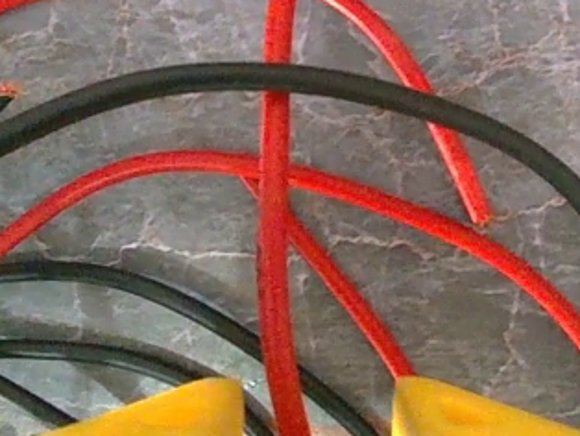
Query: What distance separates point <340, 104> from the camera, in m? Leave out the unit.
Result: 0.110
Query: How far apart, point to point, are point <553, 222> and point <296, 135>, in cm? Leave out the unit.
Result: 4.1
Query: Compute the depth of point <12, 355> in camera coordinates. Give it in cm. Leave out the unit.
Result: 12.4
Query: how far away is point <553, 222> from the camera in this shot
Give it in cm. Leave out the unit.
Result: 10.8
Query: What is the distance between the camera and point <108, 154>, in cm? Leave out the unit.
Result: 11.9
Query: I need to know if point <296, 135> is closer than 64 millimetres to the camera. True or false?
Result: false
